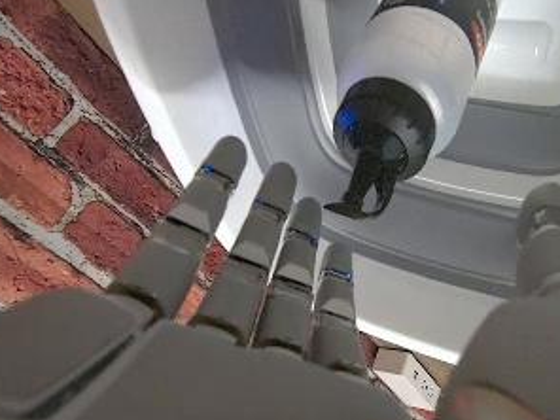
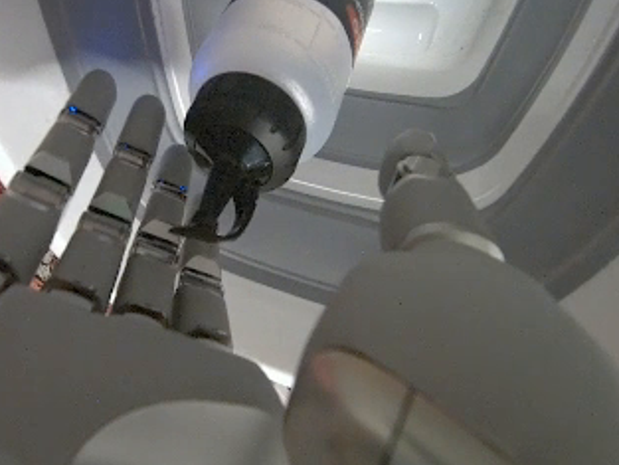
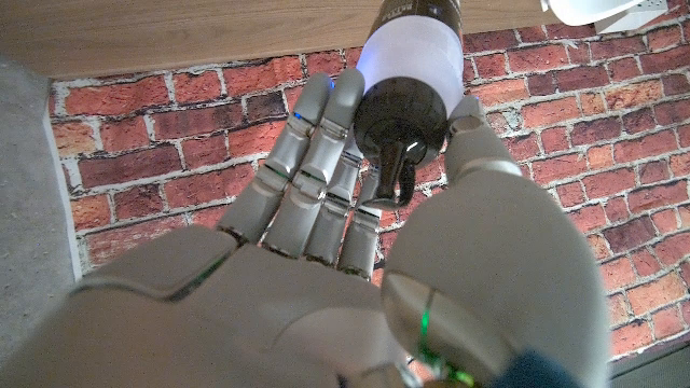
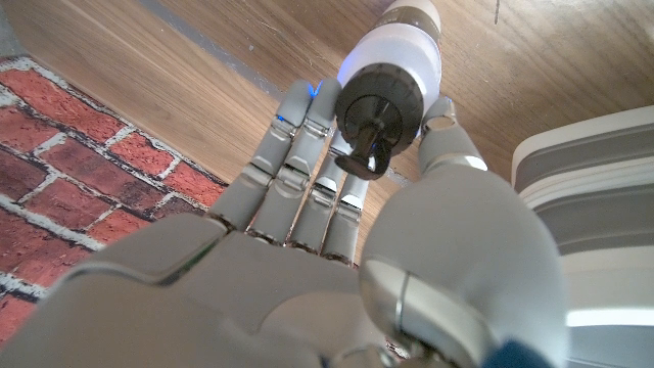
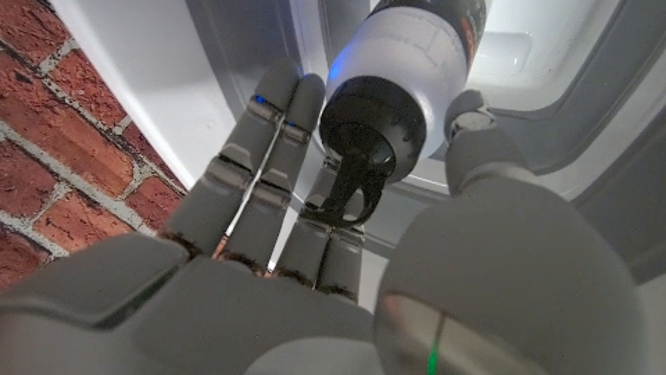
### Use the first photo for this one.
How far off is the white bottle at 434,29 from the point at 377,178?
6.8 cm

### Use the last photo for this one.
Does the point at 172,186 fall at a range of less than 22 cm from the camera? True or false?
false

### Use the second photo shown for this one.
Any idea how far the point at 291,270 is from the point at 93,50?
14.2 cm

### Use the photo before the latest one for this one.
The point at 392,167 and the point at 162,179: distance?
43.7 cm

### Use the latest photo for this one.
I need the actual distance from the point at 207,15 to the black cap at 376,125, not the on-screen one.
9.1 cm

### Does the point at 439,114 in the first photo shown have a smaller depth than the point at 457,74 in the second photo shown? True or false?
true

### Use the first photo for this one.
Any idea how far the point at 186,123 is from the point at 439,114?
11.1 cm

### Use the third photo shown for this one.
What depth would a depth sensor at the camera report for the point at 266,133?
52.4 cm

